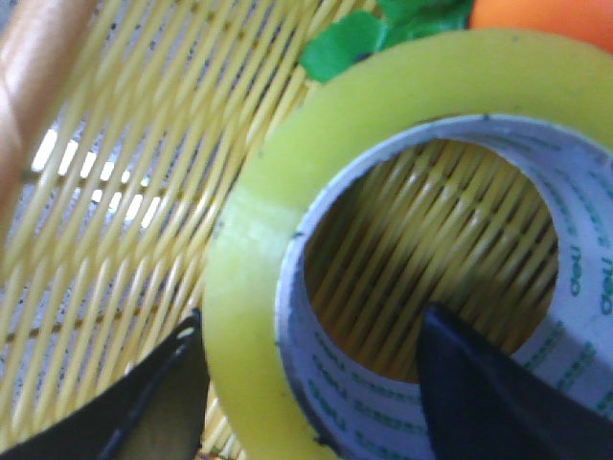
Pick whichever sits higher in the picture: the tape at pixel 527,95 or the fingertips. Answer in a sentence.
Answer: In the picture, the tape at pixel 527,95 appears higher than the fingertips.
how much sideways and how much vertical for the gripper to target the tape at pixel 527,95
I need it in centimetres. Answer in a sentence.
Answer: For a straight-on approach to the tape at pixel 527,95, shift the end effector 3.8cm to the right and 6.2cm up.
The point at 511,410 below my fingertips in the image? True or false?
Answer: True.
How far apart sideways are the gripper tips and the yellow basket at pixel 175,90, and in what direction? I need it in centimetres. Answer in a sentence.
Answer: The TCP must translate sideways to align with the yellow basket at pixel 175,90, by 3.3cm to the left.
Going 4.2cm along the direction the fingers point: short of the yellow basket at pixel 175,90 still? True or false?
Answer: False
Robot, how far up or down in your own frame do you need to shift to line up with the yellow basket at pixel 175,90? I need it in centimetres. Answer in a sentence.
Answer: In the gripper's frame, the yellow basket at pixel 175,90 sits relative to its pointing line, up or down, at 6.0cm up.
